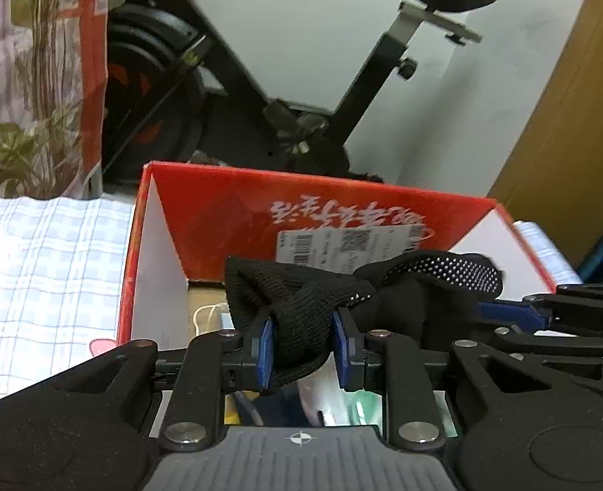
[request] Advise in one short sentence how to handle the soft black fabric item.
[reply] Grip it firmly across its folds so the loose fabric doesn't slip or snag.
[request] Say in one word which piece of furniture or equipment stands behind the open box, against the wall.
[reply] Bike
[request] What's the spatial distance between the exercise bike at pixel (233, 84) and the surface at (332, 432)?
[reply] Around 0.931 m, point to point.
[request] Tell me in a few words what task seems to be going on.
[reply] Moving a glove into or out of a box
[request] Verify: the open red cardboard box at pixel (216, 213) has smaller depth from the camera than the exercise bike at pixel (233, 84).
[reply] yep
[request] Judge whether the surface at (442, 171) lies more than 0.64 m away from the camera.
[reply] yep
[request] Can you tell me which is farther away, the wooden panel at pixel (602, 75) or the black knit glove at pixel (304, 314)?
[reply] The wooden panel, by depth.
